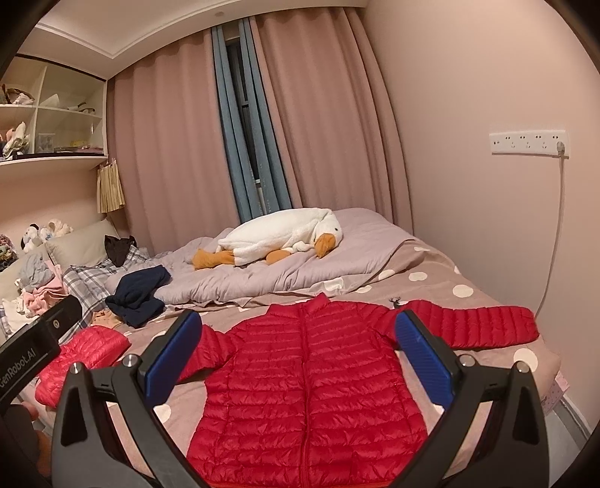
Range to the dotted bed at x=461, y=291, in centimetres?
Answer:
It's 54.5 cm away.
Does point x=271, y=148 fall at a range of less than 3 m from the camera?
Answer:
yes
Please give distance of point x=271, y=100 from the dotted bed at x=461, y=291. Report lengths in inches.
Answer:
That's roughly 60.2 in.
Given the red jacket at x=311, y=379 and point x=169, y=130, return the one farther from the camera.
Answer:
Looks like point x=169, y=130.
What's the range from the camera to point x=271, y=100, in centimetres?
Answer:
Depth: 134.2 cm.
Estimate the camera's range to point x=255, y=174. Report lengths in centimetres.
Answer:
Estimated at 156.2 cm.
